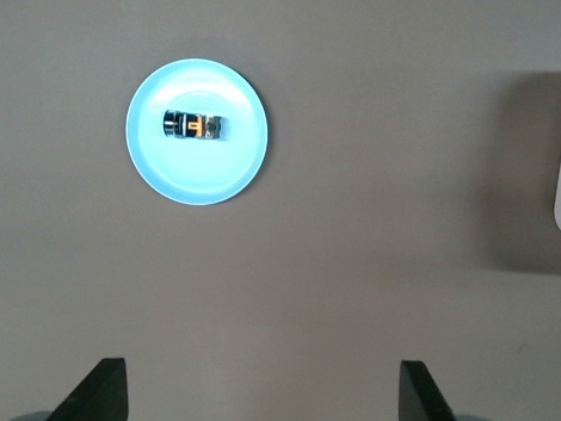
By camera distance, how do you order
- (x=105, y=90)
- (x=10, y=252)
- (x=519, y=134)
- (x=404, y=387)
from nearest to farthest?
(x=404, y=387) < (x=519, y=134) < (x=105, y=90) < (x=10, y=252)

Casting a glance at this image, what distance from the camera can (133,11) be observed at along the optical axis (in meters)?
0.592

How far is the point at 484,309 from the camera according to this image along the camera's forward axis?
2.026ft

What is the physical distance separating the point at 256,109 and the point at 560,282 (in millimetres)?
461

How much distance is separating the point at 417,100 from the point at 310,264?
0.832 feet

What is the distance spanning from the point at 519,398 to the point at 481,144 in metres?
0.362

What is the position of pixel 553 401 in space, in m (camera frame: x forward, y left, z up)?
(0.632, -0.382, -0.268)

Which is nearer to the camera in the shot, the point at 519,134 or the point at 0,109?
the point at 519,134

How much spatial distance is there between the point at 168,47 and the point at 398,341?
0.500 m

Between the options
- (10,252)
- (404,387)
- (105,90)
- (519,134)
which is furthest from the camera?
(10,252)

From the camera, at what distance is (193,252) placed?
64.3cm

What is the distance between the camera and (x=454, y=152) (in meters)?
0.584

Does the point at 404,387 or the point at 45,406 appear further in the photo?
the point at 45,406

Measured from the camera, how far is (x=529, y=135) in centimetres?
57.1

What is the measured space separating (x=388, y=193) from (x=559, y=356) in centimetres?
32.8

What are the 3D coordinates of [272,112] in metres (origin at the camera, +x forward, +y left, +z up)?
(0.598, 0.010, 0.126)

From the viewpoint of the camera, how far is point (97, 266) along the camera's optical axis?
2.166 feet

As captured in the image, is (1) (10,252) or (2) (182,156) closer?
(2) (182,156)

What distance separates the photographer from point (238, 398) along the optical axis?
677 mm

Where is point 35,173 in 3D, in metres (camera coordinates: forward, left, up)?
(0.644, 0.338, 0.051)

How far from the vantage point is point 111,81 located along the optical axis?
611mm

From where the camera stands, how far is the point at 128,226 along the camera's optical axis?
645mm

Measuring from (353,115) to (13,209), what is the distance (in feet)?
1.604
